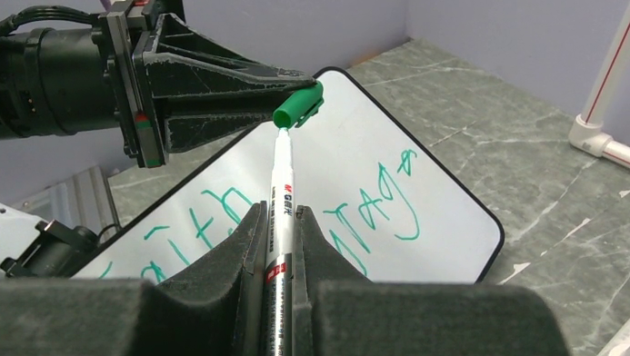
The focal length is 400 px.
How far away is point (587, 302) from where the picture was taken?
1.467 feet

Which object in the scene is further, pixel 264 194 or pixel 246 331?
pixel 264 194

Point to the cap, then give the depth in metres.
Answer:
(299, 105), 0.193 metres

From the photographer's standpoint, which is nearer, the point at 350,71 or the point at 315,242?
the point at 315,242

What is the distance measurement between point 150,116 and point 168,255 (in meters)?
0.196

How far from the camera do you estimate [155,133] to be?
196mm

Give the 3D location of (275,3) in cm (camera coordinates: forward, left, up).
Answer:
(69.6, 7.1, 31.5)

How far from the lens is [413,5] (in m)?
0.847

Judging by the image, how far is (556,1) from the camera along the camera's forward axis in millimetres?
587

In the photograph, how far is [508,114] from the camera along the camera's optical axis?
669 millimetres

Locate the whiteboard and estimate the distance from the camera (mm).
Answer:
[443, 208], 463 mm

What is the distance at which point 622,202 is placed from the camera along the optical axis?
529mm

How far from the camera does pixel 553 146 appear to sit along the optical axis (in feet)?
2.000

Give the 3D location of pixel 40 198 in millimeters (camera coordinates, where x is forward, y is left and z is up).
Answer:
(659, 475, -36)

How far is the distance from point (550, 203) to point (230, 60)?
19.48 inches

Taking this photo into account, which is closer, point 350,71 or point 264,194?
point 264,194

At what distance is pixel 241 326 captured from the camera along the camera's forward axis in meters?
0.077

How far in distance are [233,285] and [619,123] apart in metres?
0.688

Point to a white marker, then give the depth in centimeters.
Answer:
(282, 176), 15.6 centimeters

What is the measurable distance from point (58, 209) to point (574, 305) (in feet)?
2.429
